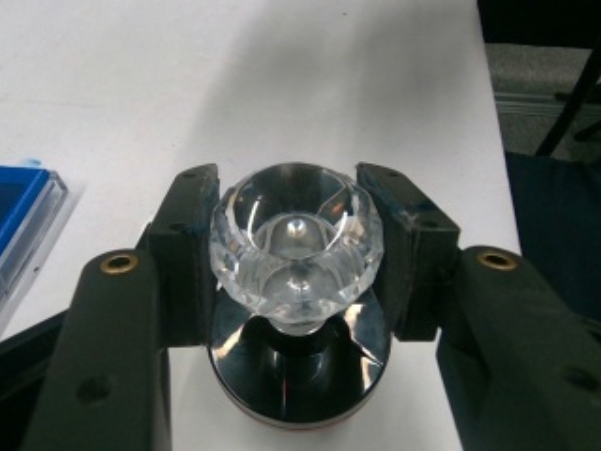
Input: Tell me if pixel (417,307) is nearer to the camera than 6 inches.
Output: yes
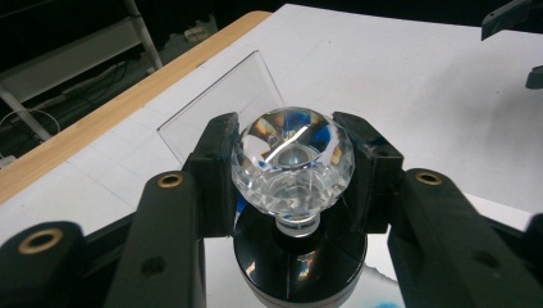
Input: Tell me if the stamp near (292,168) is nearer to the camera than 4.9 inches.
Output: yes
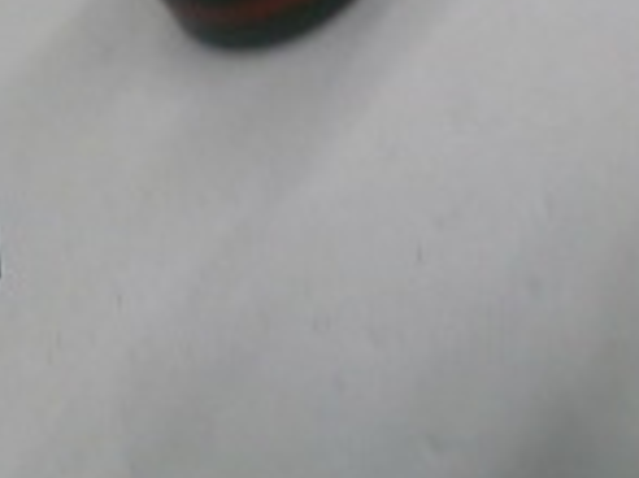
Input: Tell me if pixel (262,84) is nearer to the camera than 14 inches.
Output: yes
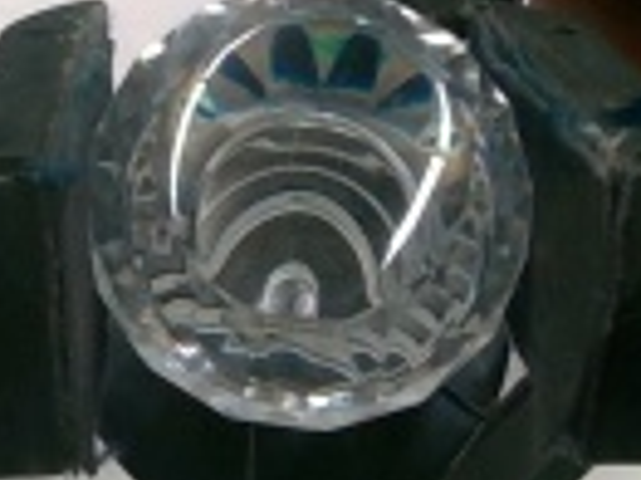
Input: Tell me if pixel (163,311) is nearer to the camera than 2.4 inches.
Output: no
